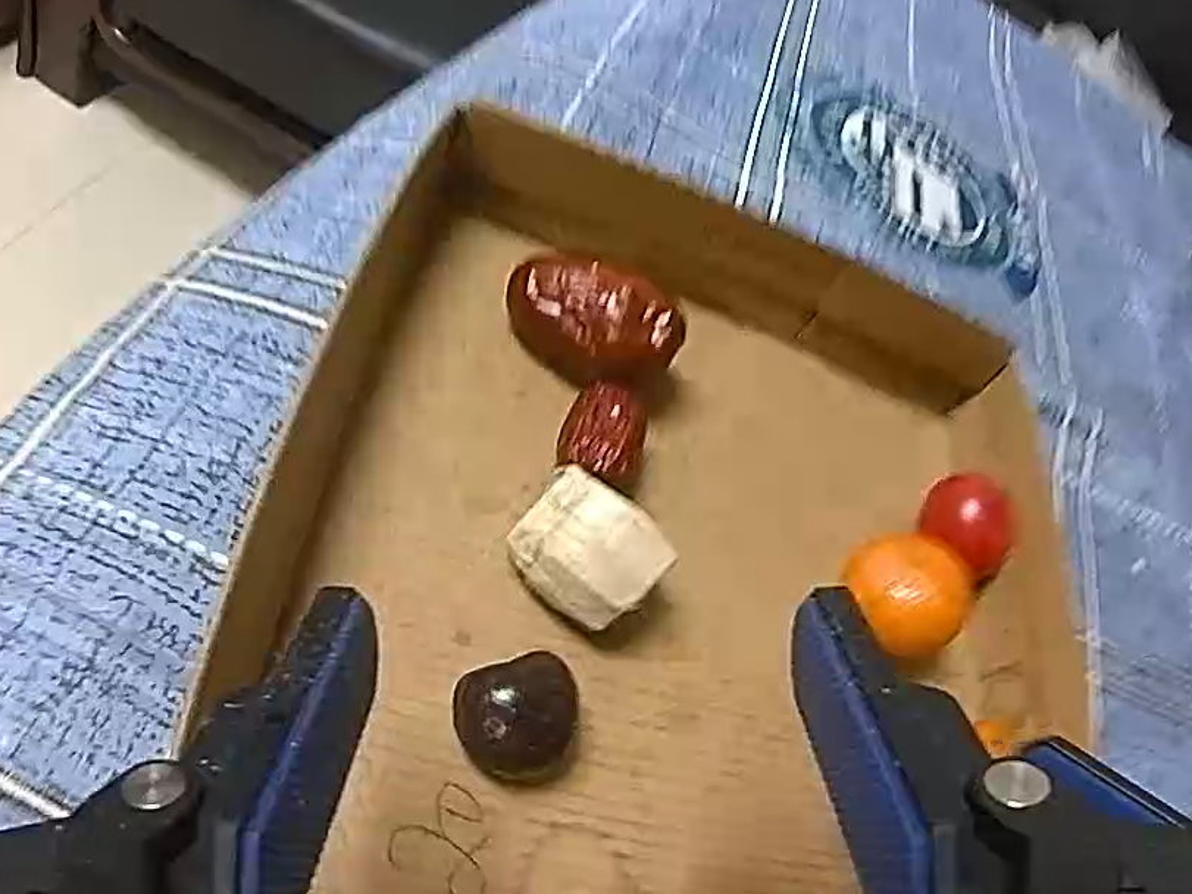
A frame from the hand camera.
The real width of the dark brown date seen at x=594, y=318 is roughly 3.1 centimetres.
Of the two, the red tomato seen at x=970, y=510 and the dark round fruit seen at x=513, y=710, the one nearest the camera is the dark round fruit.
